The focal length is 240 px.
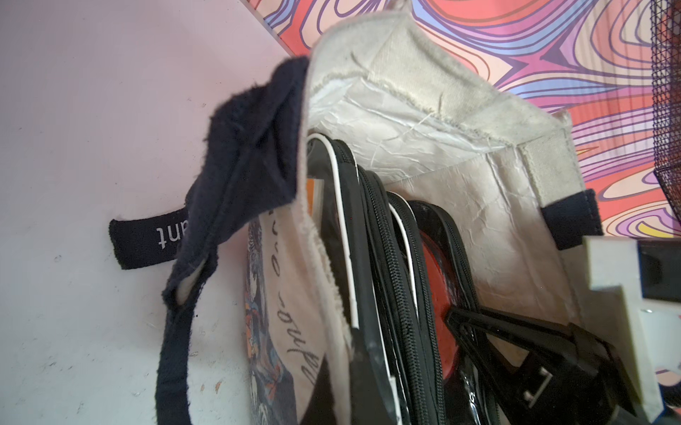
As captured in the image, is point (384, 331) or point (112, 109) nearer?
point (384, 331)

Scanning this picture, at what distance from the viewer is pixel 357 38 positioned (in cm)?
8.9

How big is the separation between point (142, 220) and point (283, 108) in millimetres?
195

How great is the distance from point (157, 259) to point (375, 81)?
209 mm

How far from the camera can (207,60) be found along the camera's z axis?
279mm

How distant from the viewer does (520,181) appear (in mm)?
181

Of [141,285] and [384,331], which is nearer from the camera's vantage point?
[384,331]

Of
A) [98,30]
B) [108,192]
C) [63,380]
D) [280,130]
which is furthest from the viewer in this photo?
[98,30]

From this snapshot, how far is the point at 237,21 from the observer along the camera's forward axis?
0.33 metres

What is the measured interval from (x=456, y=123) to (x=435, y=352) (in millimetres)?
133

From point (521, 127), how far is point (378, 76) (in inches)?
4.19

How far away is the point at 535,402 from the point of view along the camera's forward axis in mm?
163

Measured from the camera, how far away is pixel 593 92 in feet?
1.25

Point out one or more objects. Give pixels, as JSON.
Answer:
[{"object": "navy strap", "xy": [235, 177]}]

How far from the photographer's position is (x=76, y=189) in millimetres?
175

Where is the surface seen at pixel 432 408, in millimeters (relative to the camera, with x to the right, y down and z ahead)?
(52, 103, 135)

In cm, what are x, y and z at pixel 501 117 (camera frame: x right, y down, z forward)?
(9.7, -5.4, 14.3)

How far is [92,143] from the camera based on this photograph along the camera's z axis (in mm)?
188
